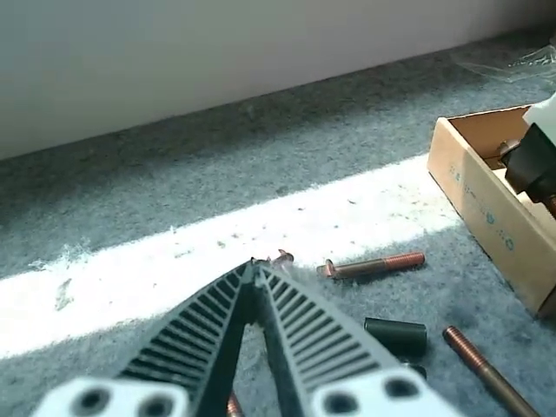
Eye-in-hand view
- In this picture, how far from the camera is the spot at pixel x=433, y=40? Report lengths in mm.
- I'd say 503 mm.
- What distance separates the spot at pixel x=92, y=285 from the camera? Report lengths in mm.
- The camera is 287 mm from the spot at pixel x=92, y=285.
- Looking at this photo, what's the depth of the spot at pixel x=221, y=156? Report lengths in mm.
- It's about 388 mm away.
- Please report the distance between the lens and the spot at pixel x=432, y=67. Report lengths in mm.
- Close to 481 mm.
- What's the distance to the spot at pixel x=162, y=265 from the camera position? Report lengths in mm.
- Its depth is about 294 mm.
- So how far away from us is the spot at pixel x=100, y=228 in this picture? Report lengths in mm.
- Maybe 329 mm.
